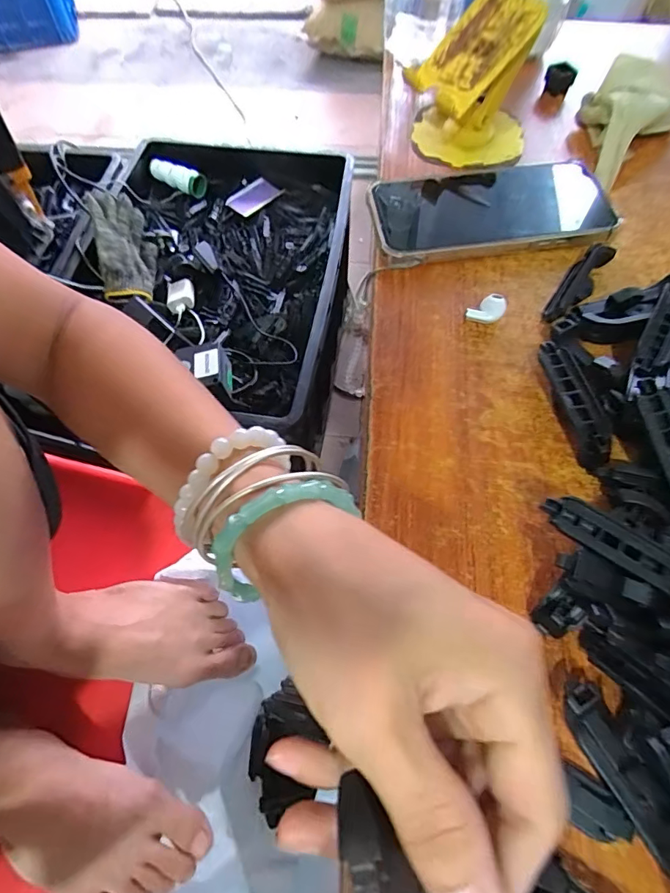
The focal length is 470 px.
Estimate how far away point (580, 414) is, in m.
0.255
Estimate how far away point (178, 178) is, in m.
0.887
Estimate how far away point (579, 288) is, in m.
0.297
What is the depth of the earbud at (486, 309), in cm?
29.6
